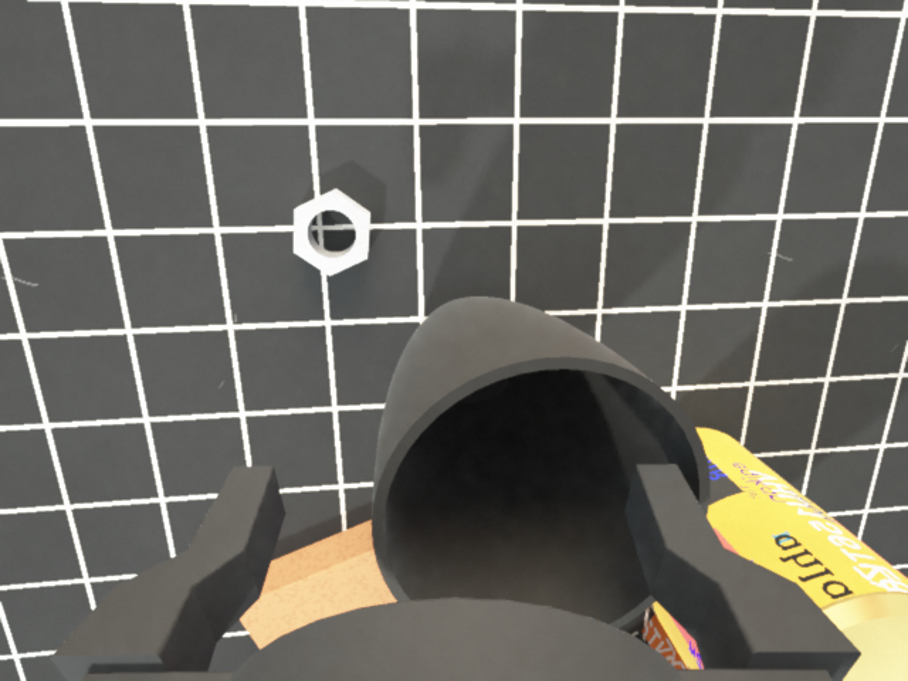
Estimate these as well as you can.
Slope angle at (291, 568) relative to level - 90 degrees
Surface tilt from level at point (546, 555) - 87 degrees
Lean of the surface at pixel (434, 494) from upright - 7 degrees
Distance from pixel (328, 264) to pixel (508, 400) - 9 cm
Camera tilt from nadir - 19 degrees
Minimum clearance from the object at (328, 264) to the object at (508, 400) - 3 cm
